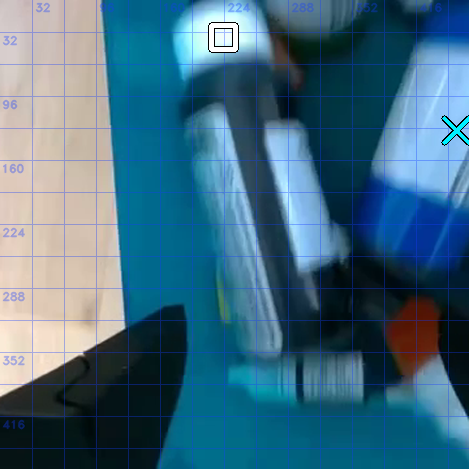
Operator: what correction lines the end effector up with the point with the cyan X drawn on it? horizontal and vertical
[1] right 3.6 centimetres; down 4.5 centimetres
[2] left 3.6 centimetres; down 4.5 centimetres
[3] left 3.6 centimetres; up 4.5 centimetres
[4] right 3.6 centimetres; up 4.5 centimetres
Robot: 4
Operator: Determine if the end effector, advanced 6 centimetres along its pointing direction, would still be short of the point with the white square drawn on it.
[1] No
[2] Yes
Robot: 1
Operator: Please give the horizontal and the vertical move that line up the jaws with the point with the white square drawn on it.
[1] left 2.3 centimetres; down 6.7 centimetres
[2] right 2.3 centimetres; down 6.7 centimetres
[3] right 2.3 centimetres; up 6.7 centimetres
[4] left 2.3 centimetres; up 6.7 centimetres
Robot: 4
